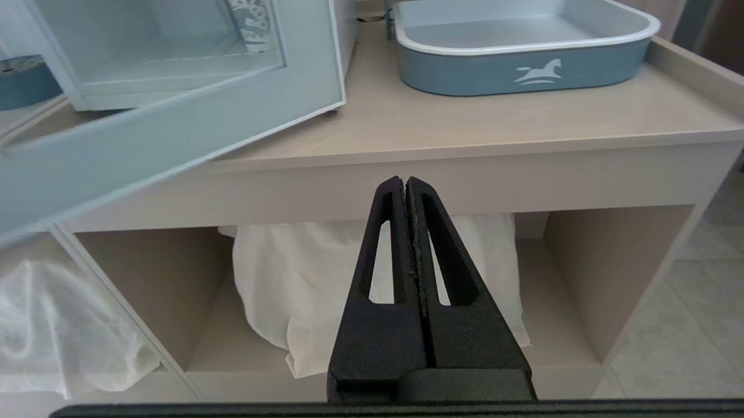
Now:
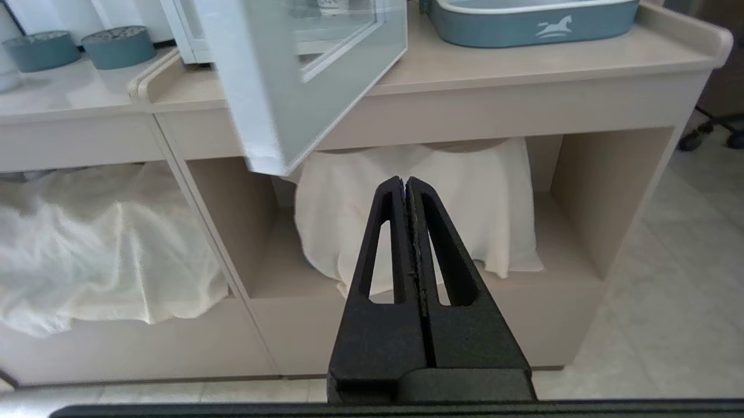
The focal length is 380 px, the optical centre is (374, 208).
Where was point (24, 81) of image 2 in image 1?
out of view
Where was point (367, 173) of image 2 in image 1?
[313, 236]
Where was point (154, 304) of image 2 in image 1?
[72, 375]
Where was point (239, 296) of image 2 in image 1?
[171, 369]
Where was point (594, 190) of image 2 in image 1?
[593, 252]
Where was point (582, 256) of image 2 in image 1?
[576, 327]
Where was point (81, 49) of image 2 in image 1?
out of view
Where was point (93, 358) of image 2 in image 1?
out of view
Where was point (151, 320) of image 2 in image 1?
[68, 394]
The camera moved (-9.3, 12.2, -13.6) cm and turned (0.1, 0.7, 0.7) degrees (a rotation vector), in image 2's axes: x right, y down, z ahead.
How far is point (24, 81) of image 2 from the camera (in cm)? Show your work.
Match in image 1: out of view, so can't triangulate
Depth ≈ 71.7 cm
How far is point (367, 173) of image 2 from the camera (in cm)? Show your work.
Match in image 1: (313, 236)
Lens distortion: small
With the camera's turn undone = (313, 236) rotated by (-0.1, -0.7, -0.7) degrees = (309, 237)
Shift in y = 237 - 173 = 64 px
Pixels from centre = 237 - 208 = 29 px
Depth = (focal length * move down - pixels from centre * move ahead) / shift = (380 * 12.2 - 29 * (-13.6)) / 64 = (4636 - (-394.4)) / 64 = 5030.4 / 64 = 78.6 cm
